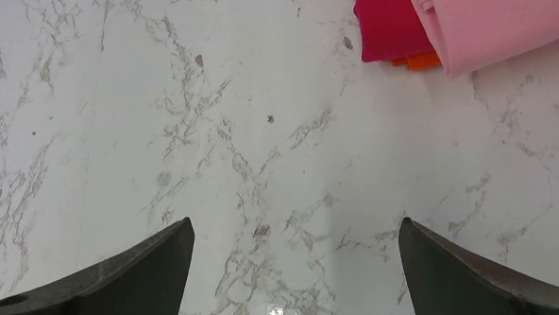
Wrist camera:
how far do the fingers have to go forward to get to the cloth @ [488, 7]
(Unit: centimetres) about 8.8 centimetres
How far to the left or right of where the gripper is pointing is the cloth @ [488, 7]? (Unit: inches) 3.5 inches right
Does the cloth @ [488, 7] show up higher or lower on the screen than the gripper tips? higher
